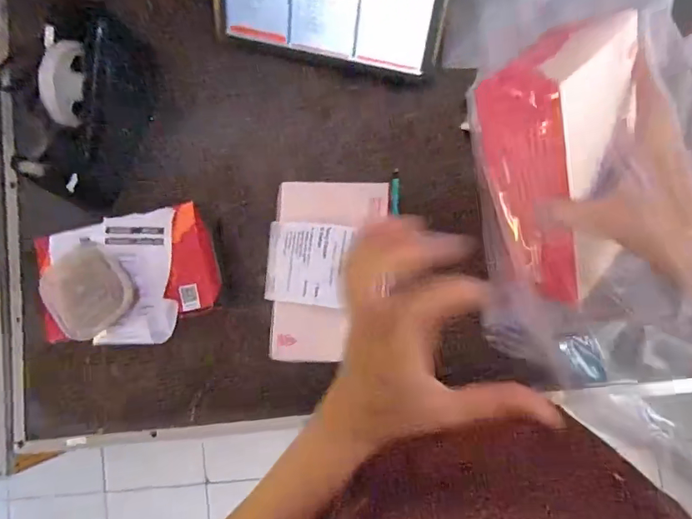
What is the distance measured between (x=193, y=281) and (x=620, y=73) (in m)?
0.41

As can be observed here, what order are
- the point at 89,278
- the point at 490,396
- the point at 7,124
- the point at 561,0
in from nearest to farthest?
1. the point at 490,396
2. the point at 89,278
3. the point at 561,0
4. the point at 7,124

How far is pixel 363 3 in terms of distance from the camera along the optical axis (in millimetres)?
514

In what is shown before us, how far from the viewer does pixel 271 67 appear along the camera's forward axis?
577mm

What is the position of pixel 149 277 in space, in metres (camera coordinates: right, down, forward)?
(-0.194, 0.019, 0.477)

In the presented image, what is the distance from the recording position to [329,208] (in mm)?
483

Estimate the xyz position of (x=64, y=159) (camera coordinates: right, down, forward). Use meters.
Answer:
(-0.287, -0.101, 0.501)

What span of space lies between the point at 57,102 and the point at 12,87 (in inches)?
6.53

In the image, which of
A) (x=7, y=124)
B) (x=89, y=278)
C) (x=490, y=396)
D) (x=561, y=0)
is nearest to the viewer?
(x=490, y=396)

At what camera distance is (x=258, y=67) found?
578 mm

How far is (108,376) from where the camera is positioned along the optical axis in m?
0.56

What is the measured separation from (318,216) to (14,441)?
17.12 inches

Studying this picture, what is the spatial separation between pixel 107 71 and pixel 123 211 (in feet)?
0.48

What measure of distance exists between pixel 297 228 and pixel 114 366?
0.920ft

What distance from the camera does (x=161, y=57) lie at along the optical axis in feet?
1.83

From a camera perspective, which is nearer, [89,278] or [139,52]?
[89,278]

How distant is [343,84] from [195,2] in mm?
184

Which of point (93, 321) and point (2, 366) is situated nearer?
point (93, 321)

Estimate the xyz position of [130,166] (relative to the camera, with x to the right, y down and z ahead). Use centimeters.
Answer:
(-24.5, -10.5, 55.6)

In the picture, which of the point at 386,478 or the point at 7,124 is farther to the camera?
the point at 7,124

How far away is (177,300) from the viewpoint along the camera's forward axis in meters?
0.48

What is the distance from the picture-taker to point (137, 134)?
0.56 m

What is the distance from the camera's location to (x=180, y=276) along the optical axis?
48.7 centimetres
